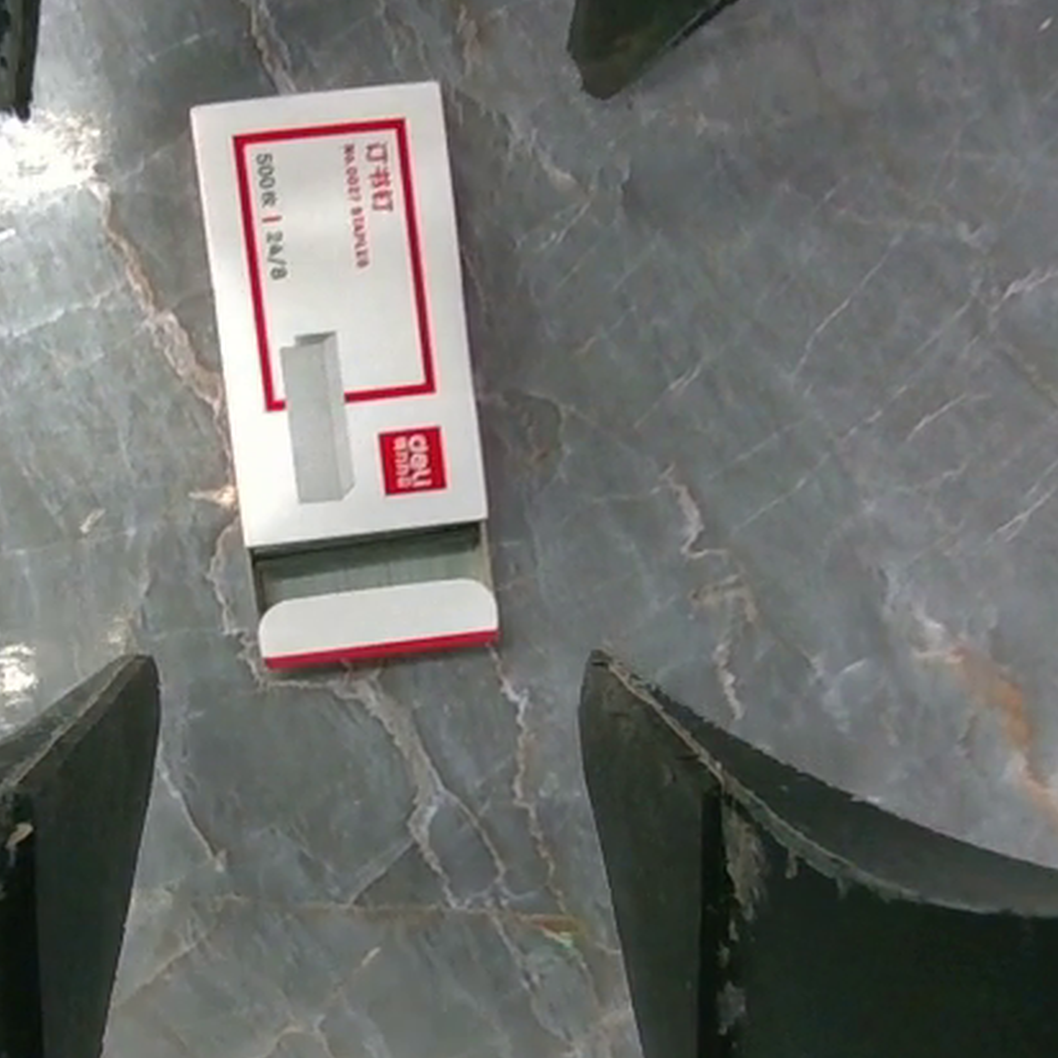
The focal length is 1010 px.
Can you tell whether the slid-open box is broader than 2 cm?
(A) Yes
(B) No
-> (A) Yes
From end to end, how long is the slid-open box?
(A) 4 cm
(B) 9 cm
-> (B) 9 cm
